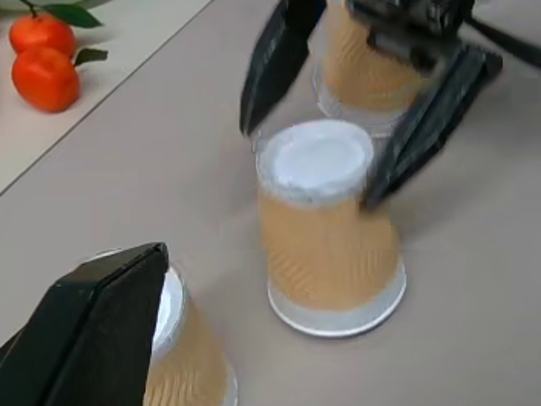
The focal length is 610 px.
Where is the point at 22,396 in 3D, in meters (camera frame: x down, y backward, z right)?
(0.020, -0.062, -0.025)

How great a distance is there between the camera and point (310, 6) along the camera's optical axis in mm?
277

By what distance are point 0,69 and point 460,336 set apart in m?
0.364

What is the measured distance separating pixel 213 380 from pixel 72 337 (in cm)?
19.2

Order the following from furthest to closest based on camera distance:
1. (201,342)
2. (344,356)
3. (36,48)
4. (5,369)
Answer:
(36,48) > (344,356) > (201,342) > (5,369)

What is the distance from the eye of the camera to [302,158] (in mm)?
255

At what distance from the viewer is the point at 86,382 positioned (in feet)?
0.228

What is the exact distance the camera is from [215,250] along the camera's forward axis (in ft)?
1.091

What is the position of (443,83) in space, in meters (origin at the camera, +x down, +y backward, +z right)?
(-0.049, -0.243, 0.071)

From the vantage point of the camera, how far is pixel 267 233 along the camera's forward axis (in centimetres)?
27.2

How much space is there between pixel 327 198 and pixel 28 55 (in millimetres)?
253

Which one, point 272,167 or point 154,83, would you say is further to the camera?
point 154,83

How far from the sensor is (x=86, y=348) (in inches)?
2.75

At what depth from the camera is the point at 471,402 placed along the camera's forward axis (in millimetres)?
264

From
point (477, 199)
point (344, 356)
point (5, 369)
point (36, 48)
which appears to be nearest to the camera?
point (5, 369)

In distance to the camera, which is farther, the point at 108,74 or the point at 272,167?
the point at 108,74

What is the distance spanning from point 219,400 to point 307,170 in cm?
10.5

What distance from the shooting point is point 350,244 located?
10.24 inches

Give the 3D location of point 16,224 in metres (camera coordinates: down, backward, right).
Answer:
(0.013, -0.358, -0.146)

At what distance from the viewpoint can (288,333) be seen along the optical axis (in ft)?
0.973

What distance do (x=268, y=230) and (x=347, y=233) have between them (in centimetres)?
3.6

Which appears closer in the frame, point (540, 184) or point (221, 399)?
point (221, 399)
